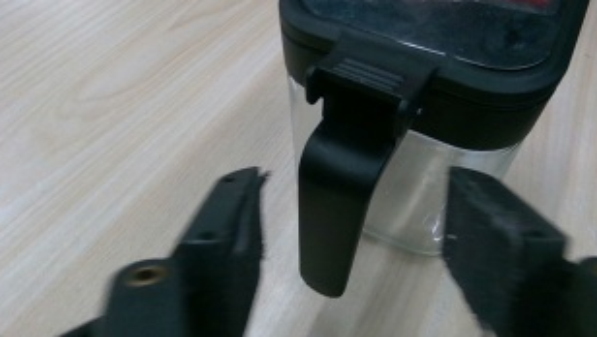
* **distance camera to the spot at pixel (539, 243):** 0.064 m
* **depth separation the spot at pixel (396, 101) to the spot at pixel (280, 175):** 0.109 m
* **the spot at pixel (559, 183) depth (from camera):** 0.175 m
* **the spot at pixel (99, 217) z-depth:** 0.173 m
